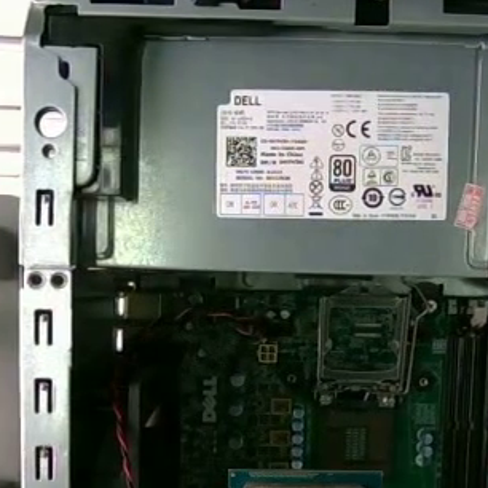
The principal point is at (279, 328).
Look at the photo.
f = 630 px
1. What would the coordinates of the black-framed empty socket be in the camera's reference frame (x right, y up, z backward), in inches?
(1.9, -0.2, -14.1)
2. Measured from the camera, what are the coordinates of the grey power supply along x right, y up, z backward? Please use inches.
(0.5, 2.5, -8.3)
